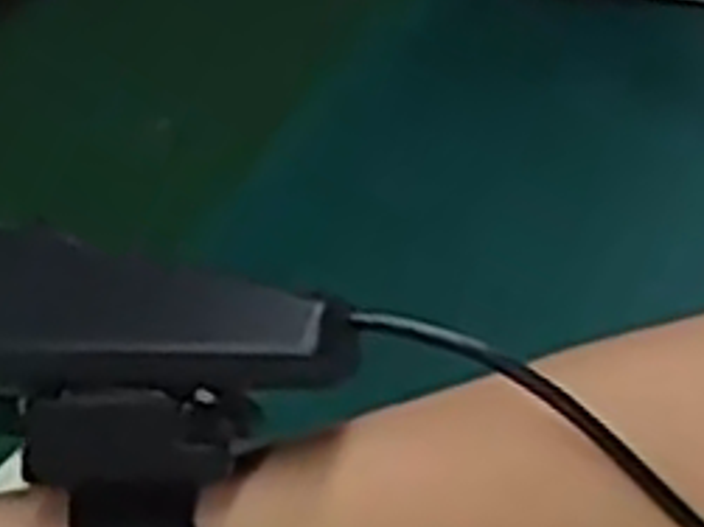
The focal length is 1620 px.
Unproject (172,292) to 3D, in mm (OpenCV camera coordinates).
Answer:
(-31, 5, 288)

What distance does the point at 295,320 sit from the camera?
0.929ft

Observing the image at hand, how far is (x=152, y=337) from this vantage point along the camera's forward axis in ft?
0.933

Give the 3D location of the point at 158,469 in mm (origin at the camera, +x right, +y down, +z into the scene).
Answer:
(-33, 35, 285)

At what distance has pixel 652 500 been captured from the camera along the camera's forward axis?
287 mm

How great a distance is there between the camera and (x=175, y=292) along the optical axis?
0.288 m

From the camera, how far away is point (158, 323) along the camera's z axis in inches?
11.23

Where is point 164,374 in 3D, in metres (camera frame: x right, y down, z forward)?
(-0.032, 0.019, 0.285)

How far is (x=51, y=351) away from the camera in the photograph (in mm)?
287

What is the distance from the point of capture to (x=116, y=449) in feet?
0.935

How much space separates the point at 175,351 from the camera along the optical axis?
28.4 centimetres

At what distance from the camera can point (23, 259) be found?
294 millimetres
